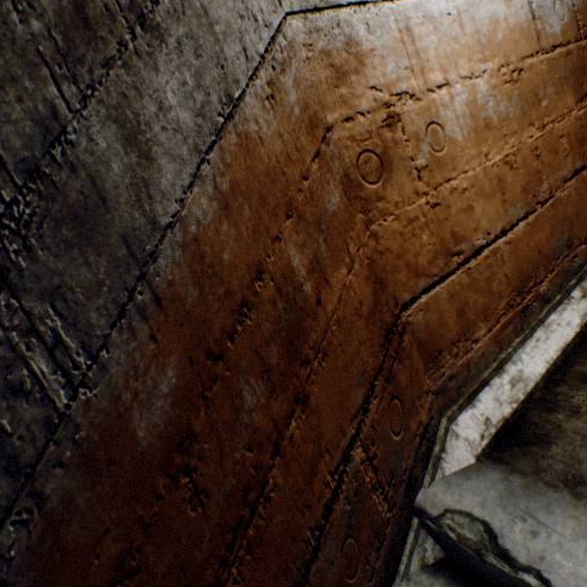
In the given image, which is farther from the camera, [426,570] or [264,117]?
[426,570]

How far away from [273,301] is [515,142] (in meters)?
1.43

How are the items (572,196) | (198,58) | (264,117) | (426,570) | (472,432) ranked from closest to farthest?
(198,58) < (264,117) < (426,570) < (472,432) < (572,196)

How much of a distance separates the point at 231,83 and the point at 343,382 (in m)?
0.91

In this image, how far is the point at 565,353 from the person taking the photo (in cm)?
169

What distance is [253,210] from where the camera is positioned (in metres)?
1.02

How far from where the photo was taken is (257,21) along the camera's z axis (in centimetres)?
104

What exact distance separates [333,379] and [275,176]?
0.62 meters

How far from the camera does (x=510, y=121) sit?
66.5 inches

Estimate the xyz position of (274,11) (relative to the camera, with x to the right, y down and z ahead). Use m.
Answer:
(-0.05, -0.81, 1.07)

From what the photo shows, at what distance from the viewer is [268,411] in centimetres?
103

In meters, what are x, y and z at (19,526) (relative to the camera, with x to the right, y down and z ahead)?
(-0.55, 0.46, 0.73)

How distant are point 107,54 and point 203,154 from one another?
0.29 m

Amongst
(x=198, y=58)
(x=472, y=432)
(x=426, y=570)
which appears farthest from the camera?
(x=472, y=432)

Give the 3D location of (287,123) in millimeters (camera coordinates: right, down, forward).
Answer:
(-18, -494, 1082)

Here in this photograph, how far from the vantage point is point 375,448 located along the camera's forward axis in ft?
4.01

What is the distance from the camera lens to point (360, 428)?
1193 mm

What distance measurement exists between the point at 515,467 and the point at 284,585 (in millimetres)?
841

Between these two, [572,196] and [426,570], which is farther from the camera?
[572,196]

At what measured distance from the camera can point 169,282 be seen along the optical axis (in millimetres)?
897

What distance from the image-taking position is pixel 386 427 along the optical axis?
1252mm

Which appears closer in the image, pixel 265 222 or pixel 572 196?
pixel 265 222

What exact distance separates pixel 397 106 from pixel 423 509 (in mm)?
1389
